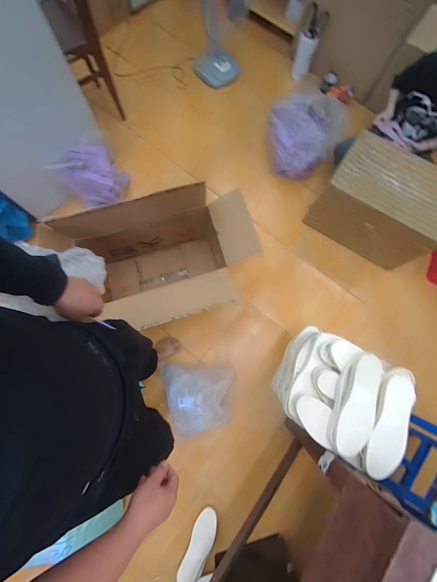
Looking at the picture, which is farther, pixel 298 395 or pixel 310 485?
pixel 310 485

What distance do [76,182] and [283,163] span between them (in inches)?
42.09

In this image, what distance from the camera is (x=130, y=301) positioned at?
881mm

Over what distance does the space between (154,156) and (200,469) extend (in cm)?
165.0

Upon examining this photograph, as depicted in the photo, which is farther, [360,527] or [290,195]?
[290,195]

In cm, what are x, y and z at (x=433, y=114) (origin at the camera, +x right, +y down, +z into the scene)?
(109.4, -90.1, 123.1)

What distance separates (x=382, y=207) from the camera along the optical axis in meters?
1.076

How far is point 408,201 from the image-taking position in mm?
1084

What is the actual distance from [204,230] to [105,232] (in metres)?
0.456

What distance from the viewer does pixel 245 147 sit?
145.6 cm

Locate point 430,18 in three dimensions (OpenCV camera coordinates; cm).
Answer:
(105.7, -136.0, 120.6)

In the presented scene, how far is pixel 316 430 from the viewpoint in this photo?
0.747m

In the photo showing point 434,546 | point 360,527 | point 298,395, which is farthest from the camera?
point 298,395

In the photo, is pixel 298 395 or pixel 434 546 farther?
pixel 298 395

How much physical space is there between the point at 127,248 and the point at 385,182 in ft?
4.060

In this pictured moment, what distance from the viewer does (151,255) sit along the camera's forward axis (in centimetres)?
126.0

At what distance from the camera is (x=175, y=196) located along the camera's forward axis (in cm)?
91.8

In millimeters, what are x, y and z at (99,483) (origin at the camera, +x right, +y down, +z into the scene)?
(-187, 304, 381)

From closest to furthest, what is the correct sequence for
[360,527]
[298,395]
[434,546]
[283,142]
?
[434,546] → [360,527] → [298,395] → [283,142]

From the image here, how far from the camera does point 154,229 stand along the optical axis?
105.7cm

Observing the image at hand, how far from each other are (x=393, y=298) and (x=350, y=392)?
823 mm

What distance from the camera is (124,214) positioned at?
90.3 centimetres

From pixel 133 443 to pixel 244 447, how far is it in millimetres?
773
